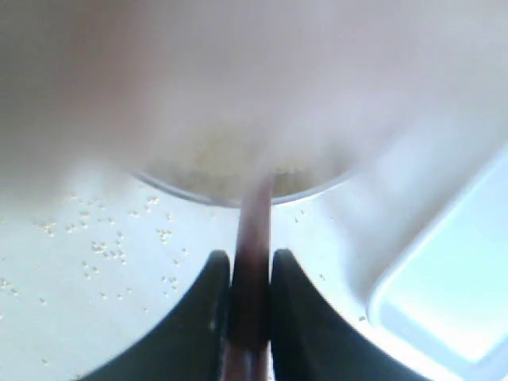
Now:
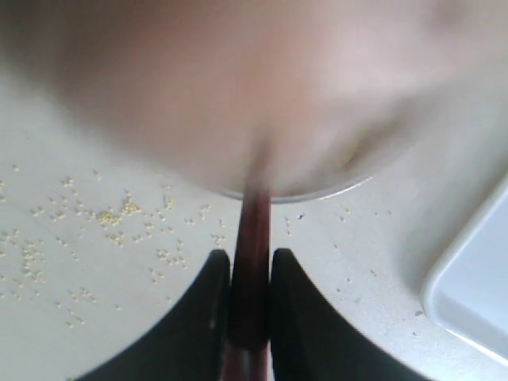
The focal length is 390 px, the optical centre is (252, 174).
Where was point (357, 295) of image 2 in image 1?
hidden
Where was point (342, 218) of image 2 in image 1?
[297, 220]
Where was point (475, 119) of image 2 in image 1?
[438, 132]
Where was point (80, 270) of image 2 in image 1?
[1, 259]
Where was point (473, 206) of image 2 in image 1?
[425, 218]
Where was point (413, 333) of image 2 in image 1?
hidden
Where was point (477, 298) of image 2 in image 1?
[419, 306]
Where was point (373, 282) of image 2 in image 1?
[321, 286]
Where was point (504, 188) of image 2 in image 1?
[456, 203]
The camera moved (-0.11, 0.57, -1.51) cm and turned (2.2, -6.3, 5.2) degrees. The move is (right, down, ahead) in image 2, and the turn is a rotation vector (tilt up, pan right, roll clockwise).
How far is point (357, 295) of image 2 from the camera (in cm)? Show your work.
In image 1: hidden, so can't triangulate
Depth by eye: about 25.8 cm
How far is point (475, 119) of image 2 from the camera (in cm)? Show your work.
In image 1: (438, 132)
Lens distortion: small
Without the rotation = (438, 132) rotated by (-2.2, 6.3, -5.2) degrees = (488, 125)
Shift in x = 488 - 475 = 13 px
Pixels from centre = 488 - 252 = 236 px
Depth = (focal length * move right - pixels from centre * move ahead) / shift = (390 * (-0.11) - 236 * (-1.51)) / 13 = (-42.9 - (-356.36)) / 13 = 313.46 / 13 = 24.1 cm
